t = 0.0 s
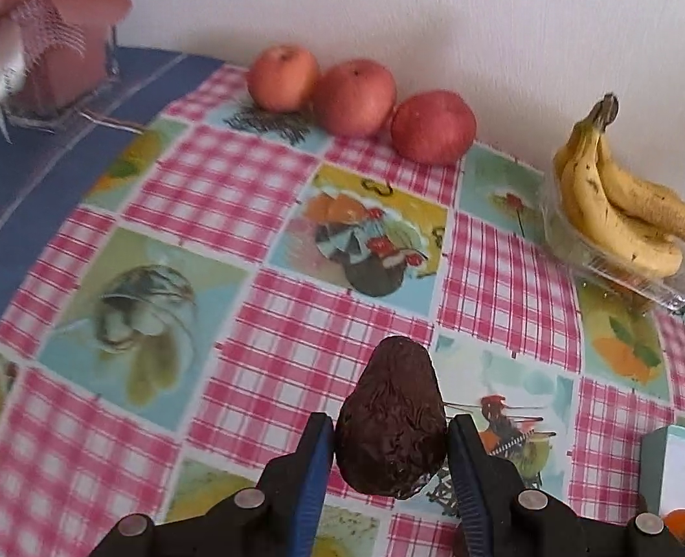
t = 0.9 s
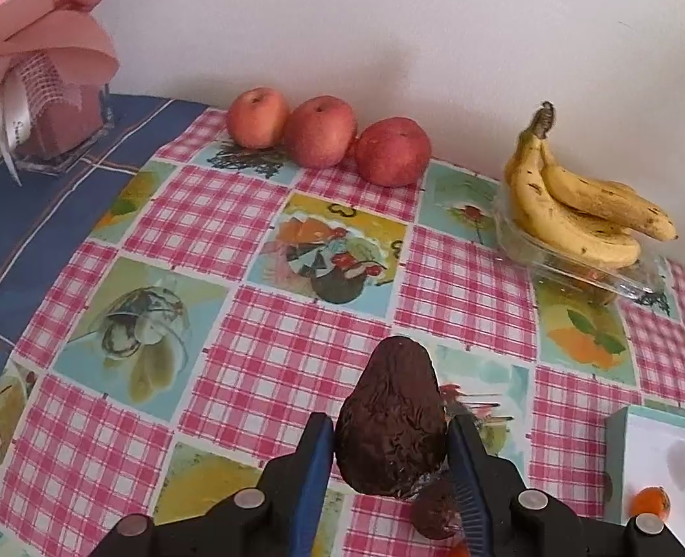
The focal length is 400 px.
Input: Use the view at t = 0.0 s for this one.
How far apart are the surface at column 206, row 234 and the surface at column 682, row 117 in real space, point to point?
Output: 47.3cm
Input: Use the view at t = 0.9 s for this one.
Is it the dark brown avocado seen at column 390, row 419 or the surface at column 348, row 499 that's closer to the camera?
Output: the dark brown avocado seen at column 390, row 419
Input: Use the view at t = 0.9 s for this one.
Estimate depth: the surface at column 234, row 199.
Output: 35.6cm
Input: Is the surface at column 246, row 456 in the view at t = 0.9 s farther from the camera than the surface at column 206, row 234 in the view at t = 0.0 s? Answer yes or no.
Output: no
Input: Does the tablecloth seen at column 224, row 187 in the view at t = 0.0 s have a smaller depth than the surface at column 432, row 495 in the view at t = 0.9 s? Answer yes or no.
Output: no
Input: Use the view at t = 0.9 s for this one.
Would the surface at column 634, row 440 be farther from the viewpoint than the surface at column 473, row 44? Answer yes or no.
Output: no
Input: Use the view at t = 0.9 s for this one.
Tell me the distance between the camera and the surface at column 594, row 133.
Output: 36.6cm
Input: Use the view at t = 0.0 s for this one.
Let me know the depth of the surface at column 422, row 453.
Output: 10.5cm
